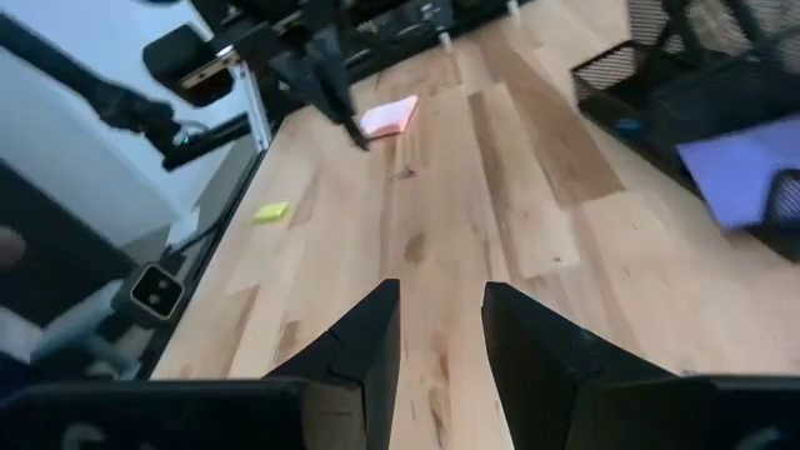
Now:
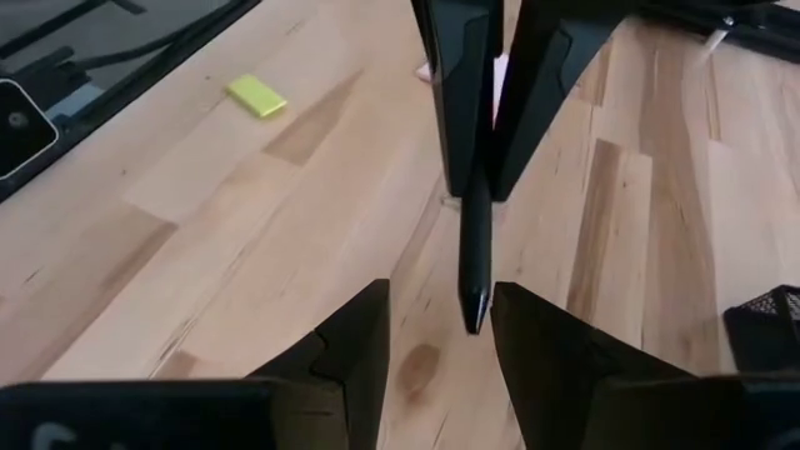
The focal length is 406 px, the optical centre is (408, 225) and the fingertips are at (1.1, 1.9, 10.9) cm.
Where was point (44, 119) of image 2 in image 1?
[174, 281]
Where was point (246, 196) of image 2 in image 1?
[288, 251]
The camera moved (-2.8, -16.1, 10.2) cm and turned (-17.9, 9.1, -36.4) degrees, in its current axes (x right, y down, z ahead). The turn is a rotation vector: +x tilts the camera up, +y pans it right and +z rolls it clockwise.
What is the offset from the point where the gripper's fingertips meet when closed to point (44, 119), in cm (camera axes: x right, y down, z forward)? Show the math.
Match in image 1: (174, 281)
Lens distortion: small
With the camera's turn undone = (174, 281) rotated by (17.9, -9.1, 36.4) degrees = (120, -42)
Disparity in y = -42 - 119 = -161 px
Pixels from centre = -42 - 225 = -267 px
Depth = (focal length * move down - pixels from centre * move ahead) / disparity = (406 * (-16.1) - (-267) * 10.2) / (-161) = (-6536.6 - (-2723.4)) / (-161) = -3813.2 / (-161) = 23.7 cm
Right of the camera ≈ -21.6 cm
Down from the camera ≈ -6.3 cm
Offset = (right, down, depth) - fingertips = (-21.6, -6.3, 23.7) - (1.1, 1.9, 10.9) = (-22.7, -8.2, 12.8) cm
Would closing now pinch that exact spot? no
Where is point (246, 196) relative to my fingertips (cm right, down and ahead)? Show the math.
Match in image 1: (288, 251)
Lens distortion: small
With the camera's turn undone = (288, 251) rotated by (17.9, -9.1, 36.4) degrees = (259, 19)
Disparity in y = 19 - 196 = -177 px
Pixels from centre = 19 - 225 = -206 px
Depth = (focal length * move down - pixels from centre * move ahead) / disparity = (406 * (-16.1) - (-206) * 10.2) / (-177) = (-6536.6 - (-2101.2)) / (-177) = -4435.4 / (-177) = 25.1 cm
Right of the camera = (x - centre x) * depth / focal length = (246 - 408) * 25.1 / 406 = -10.0 cm
Down from the camera = (y - centre y) * depth / focal length = (196 - 225) * 25.1 / 406 = -1.8 cm
Offset = (right, down, depth) - fingertips = (-10.0, -1.8, 25.1) - (1.1, 1.9, 10.9) = (-11.1, -3.7, 14.2) cm
Would closing now pinch that exact spot? no
